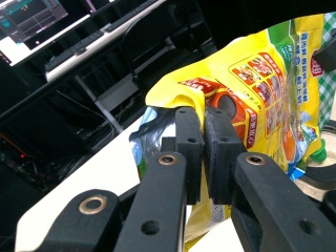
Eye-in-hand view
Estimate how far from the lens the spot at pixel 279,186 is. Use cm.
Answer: Approximately 5.9 cm.
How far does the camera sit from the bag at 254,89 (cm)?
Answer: Close to 13.4 cm.
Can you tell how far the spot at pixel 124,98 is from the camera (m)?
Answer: Depth: 1.822 m.
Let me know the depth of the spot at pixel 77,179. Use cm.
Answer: Around 56.5 cm.
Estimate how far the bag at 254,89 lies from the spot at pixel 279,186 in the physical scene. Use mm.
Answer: My estimate is 87 mm.
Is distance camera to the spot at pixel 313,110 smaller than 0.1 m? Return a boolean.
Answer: false
